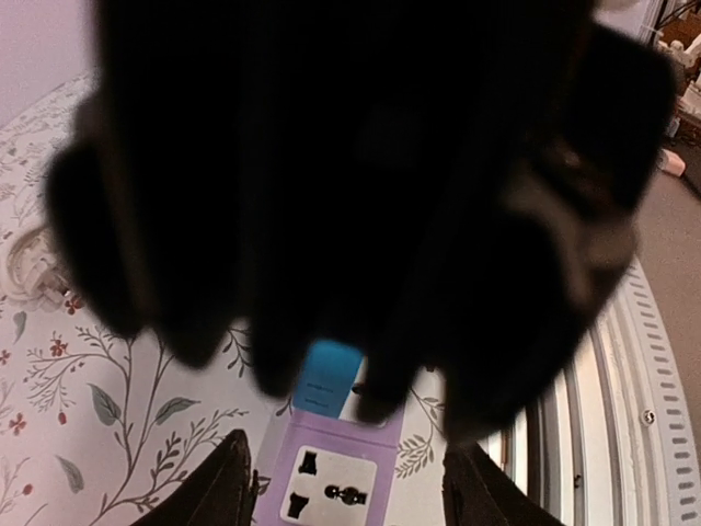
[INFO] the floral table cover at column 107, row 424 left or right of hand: Left.
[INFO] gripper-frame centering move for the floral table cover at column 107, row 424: Left 13.1 centimetres and down 6.4 centimetres.
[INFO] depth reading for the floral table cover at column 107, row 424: 16.2 centimetres.
